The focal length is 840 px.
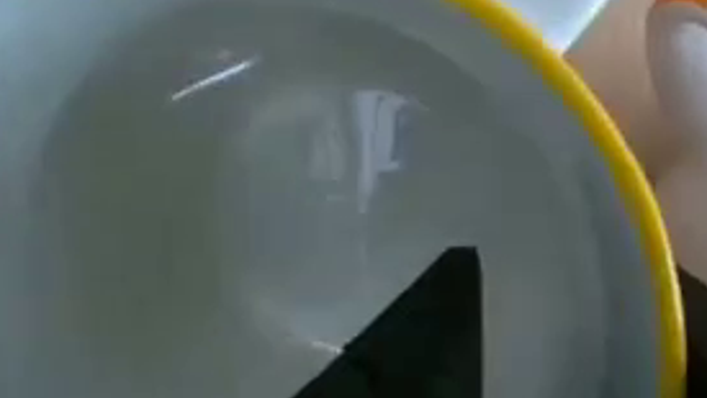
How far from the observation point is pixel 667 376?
7.6cm

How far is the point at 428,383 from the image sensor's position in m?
0.070

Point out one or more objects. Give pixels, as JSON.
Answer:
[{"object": "yellow-rimmed mug", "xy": [194, 234]}]

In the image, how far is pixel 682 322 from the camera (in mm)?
75

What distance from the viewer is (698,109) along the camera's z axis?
0.141m

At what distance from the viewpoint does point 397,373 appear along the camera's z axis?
0.234ft

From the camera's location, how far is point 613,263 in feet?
0.285

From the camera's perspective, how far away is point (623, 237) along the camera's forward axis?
8.1cm
